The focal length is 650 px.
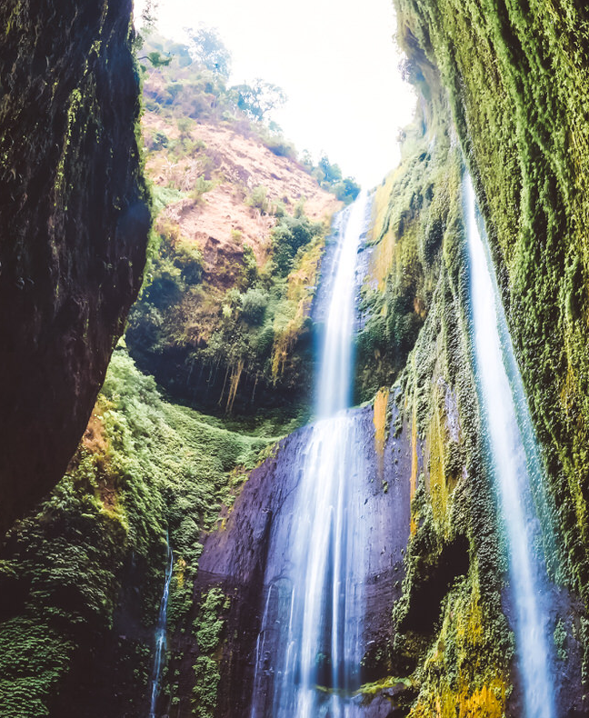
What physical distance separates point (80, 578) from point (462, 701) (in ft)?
20.3

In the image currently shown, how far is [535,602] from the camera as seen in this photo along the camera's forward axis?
25.3 ft

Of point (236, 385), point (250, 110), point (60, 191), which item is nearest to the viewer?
point (60, 191)

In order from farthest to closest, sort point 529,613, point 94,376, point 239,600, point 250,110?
point 250,110
point 239,600
point 94,376
point 529,613

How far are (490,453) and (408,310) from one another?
24.3 feet

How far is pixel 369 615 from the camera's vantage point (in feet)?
38.0

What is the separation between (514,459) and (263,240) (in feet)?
48.7

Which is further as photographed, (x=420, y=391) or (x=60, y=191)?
(x=420, y=391)

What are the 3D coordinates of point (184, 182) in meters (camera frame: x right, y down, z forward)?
(-3.67, -6.09, 24.08)

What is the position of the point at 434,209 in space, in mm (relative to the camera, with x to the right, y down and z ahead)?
(3472, -3606, 15872)

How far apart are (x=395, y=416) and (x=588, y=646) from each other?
7507mm

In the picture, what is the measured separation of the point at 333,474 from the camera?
14.4 m

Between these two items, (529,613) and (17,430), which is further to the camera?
(17,430)

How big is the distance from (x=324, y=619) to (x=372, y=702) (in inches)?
79.2

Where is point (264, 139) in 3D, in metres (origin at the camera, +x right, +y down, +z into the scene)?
(-1.15, -9.65, 30.25)

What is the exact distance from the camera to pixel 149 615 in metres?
12.1

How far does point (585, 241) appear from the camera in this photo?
689 centimetres

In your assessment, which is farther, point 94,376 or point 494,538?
point 94,376

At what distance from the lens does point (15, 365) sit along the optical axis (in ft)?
29.6

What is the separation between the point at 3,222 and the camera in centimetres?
788

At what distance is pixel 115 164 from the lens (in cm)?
1088

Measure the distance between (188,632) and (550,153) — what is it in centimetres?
1040

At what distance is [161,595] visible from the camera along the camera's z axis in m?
12.6
